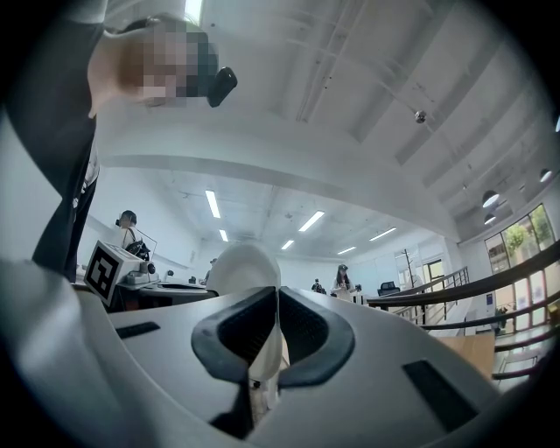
The surface at x=222, y=115 is how far from the surface at x=170, y=253 (cm)?
Answer:
About 452cm.
What distance is the surface at x=291, y=273 from the camera at (cm)?
Answer:
It's roughly 641cm from the lens.
Give me the range from the camera to the surface at x=379, y=269. (Unit: cm)
Answer:
Approximately 501cm.
depth from camera for the surface at x=364, y=122
(Unit: cm)
Answer:
The depth is 193cm.
what is distance of the surface at x=300, y=209 to the camera
(Unit: cm)
Answer:
Looks like 438cm.
